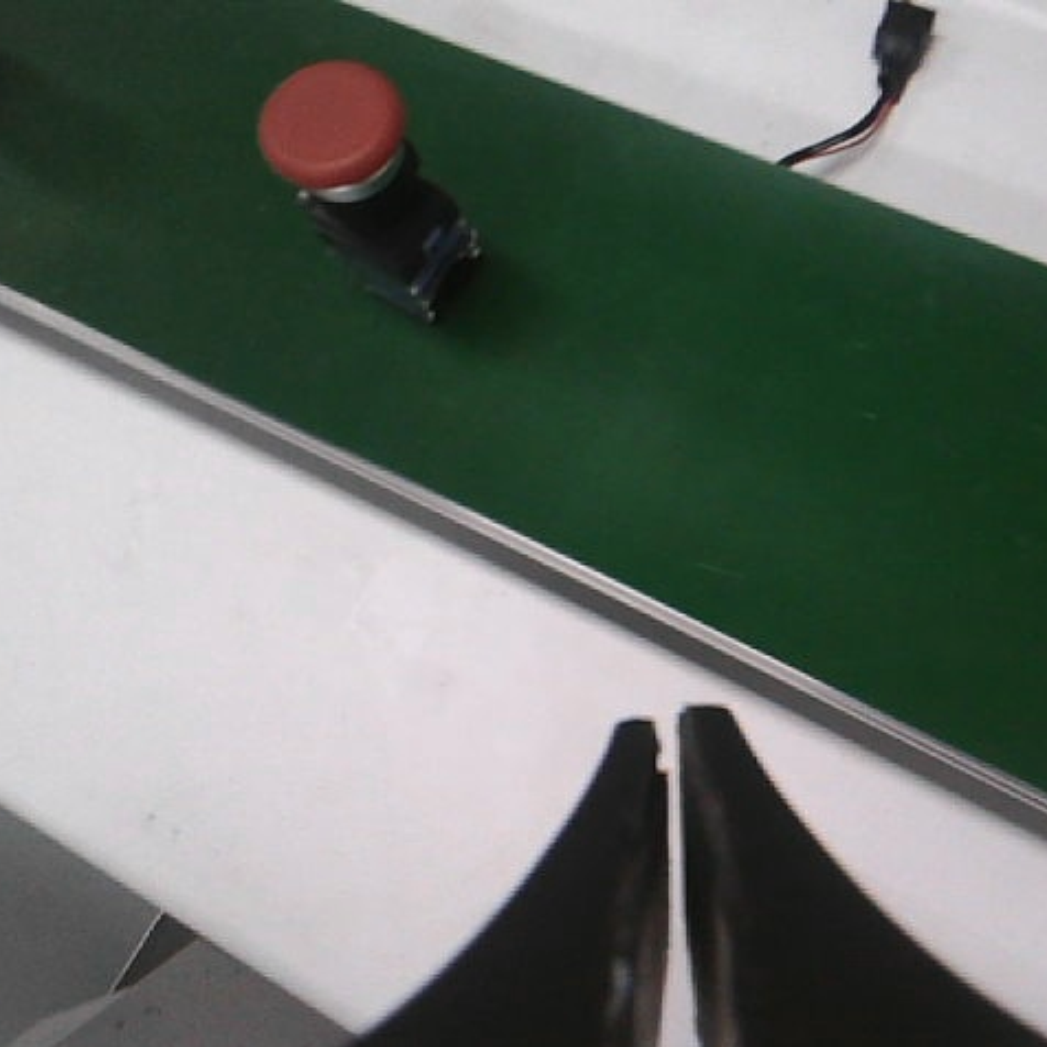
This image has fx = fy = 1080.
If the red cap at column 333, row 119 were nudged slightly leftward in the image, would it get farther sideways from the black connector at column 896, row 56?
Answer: Yes.
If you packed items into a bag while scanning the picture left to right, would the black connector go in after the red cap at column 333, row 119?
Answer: Yes.
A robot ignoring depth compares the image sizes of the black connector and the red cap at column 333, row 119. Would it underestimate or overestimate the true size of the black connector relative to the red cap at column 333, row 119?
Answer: Underestimate.
